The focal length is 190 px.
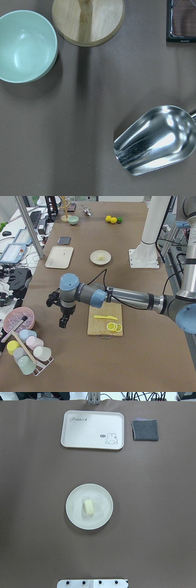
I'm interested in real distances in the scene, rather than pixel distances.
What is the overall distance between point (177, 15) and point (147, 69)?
12.3 centimetres

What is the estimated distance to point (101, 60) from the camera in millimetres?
377

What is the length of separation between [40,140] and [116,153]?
0.15m

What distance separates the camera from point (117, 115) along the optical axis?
1.190 ft

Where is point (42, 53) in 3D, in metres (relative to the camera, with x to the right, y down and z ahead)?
(-0.111, -0.090, 0.382)

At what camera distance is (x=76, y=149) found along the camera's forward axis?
361mm

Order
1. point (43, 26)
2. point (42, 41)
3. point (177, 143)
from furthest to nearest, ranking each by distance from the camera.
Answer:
point (42, 41) → point (43, 26) → point (177, 143)

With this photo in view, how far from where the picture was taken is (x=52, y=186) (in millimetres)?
356

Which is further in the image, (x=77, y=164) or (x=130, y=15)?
(x=130, y=15)

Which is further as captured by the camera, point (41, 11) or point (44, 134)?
point (41, 11)

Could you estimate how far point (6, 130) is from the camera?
375 mm

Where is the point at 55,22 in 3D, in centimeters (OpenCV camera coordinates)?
(-8.8, -15.4, 38.8)

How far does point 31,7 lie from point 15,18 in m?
0.07

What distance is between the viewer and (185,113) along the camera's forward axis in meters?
0.31

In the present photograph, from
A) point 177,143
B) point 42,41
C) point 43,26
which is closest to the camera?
point 177,143

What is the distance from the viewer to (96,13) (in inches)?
14.97

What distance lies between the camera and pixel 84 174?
35.4 cm

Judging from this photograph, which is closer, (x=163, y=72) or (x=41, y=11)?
(x=163, y=72)

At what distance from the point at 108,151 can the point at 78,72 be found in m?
0.16

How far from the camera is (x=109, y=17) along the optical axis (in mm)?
377

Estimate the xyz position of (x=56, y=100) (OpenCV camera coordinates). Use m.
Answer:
(-0.081, 0.005, 0.374)

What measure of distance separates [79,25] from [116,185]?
318mm

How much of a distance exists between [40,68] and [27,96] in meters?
0.06
